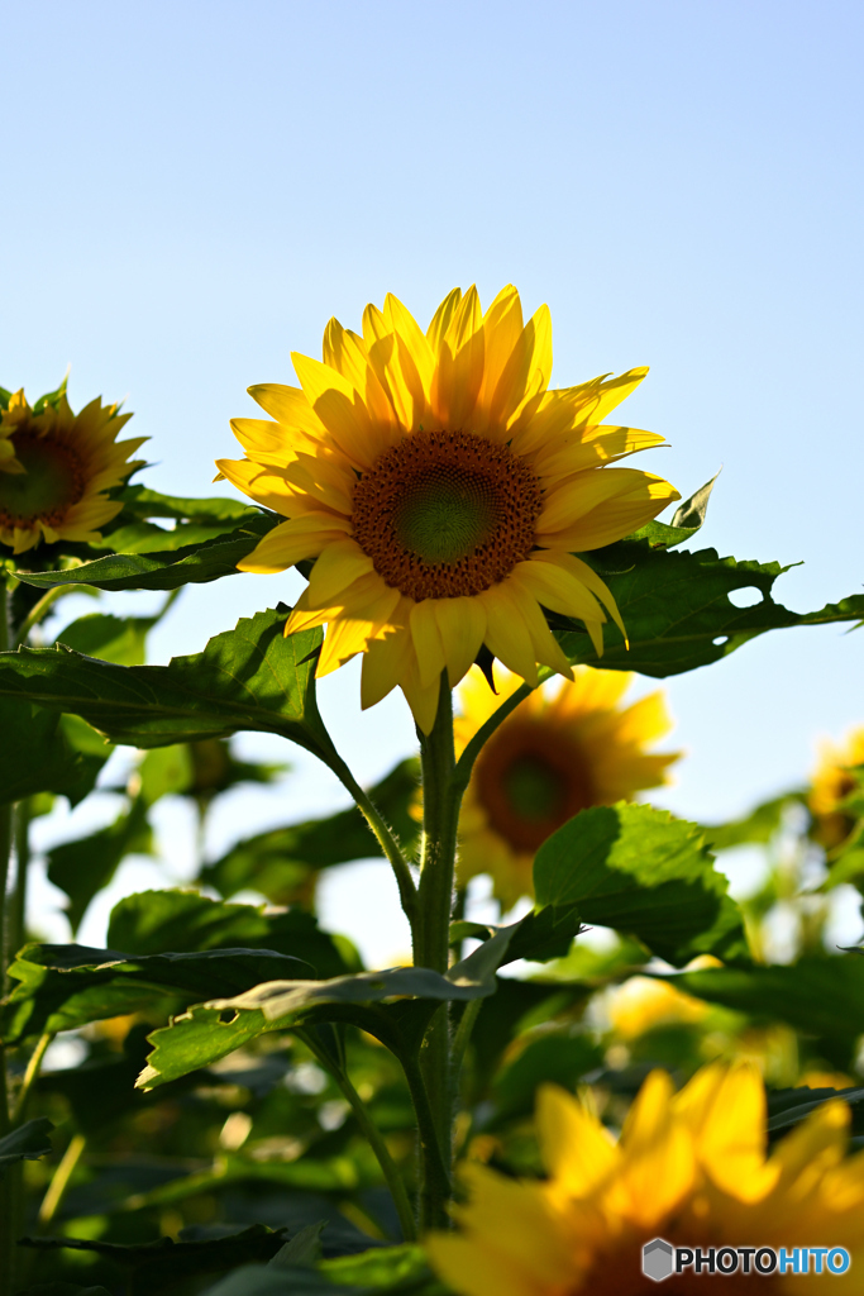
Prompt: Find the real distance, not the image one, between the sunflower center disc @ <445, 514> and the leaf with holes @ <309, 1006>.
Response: ~0.22 m.

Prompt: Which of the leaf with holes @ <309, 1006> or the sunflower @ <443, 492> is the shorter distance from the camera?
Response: The leaf with holes.

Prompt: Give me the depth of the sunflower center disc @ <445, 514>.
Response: ~0.77 m.

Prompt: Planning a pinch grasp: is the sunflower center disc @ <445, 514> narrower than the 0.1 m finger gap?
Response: Yep.

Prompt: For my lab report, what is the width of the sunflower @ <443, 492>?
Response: ~0.17 m.

